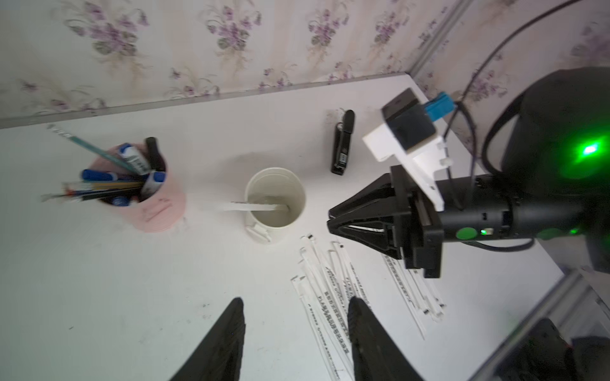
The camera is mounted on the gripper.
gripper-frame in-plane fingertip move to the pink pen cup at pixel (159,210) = 20.5 centimetres to the left and 8.0 centimetres down
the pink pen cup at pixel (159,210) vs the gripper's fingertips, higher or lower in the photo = higher
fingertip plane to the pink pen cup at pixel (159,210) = 20.0 centimetres
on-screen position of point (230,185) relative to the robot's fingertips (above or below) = above
